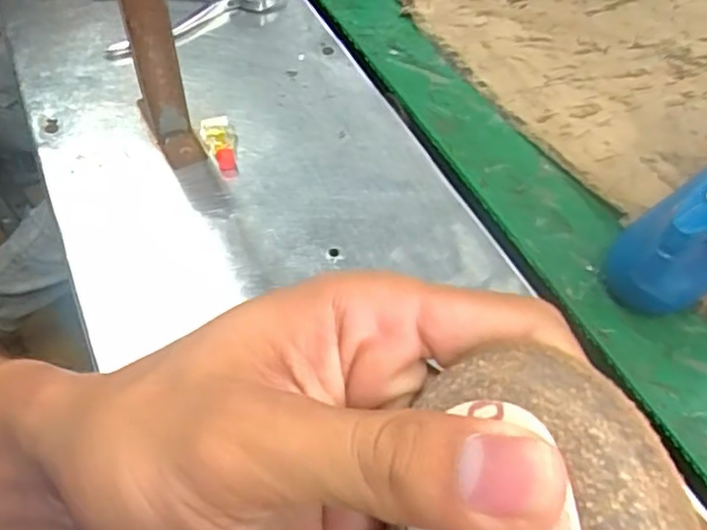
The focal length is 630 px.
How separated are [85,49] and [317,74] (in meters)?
0.227

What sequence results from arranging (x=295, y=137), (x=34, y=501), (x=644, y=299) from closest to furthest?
(x=34, y=501), (x=644, y=299), (x=295, y=137)

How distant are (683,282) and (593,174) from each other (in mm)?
144

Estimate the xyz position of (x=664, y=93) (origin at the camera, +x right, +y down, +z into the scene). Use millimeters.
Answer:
(282, -156, 591)

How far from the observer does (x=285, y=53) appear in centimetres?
60.7

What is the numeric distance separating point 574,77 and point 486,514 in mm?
556

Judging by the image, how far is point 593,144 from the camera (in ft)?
1.787

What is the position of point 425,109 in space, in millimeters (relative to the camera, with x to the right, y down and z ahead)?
(62, -135, 554)

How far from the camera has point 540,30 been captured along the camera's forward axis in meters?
0.640

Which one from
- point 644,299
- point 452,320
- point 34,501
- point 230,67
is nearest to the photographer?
point 452,320

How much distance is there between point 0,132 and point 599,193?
777 mm

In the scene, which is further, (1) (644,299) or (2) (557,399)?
(1) (644,299)

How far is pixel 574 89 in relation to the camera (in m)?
0.587

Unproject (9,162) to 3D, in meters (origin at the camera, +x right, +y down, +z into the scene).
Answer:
(-0.801, -0.239, 1.442)

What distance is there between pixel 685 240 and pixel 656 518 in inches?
12.11

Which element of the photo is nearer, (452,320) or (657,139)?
(452,320)

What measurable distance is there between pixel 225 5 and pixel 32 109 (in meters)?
0.219

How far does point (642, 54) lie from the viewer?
0.631 m

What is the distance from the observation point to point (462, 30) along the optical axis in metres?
0.630

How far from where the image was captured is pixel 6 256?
35.49 inches

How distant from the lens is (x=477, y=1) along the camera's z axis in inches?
26.24

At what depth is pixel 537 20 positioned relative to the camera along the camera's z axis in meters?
0.650

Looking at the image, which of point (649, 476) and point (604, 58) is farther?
point (604, 58)
